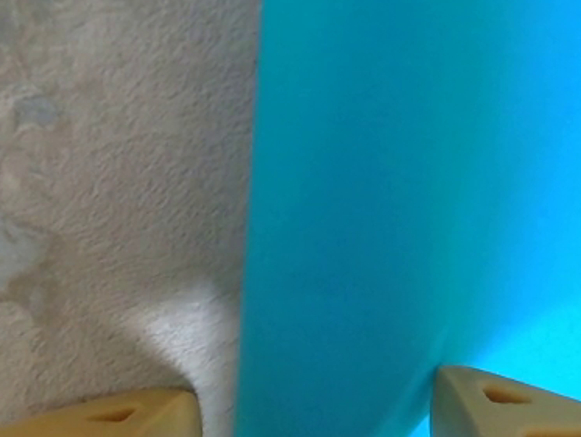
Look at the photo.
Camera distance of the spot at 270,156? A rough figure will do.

7 centimeters

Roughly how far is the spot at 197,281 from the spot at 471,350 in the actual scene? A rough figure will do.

5 centimeters

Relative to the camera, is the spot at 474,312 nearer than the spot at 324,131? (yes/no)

no

